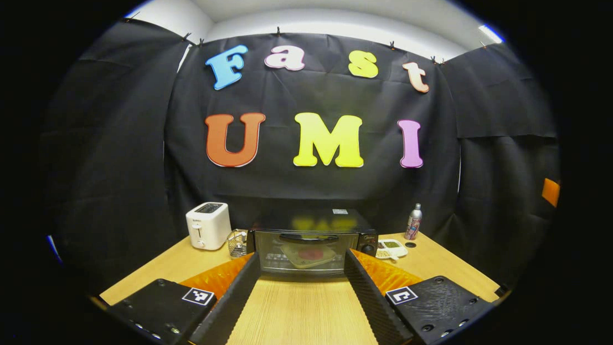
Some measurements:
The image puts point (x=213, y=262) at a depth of 17.3 inches.
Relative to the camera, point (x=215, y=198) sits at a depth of 30.3 inches.
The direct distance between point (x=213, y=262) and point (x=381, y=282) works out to 21.9 inches.
